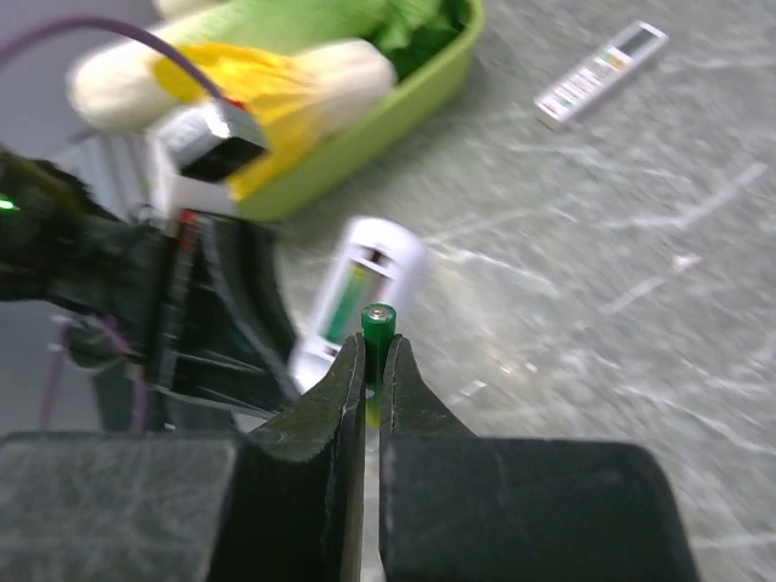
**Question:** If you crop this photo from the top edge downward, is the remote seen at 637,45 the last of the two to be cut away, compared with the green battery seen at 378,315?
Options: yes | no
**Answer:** no

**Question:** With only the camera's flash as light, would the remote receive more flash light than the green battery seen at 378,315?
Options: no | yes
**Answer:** no

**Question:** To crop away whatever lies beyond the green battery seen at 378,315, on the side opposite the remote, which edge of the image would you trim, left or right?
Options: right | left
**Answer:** left

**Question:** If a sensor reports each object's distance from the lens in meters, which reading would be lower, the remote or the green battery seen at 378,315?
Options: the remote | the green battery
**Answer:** the green battery

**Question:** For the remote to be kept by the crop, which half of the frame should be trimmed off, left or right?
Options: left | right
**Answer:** left

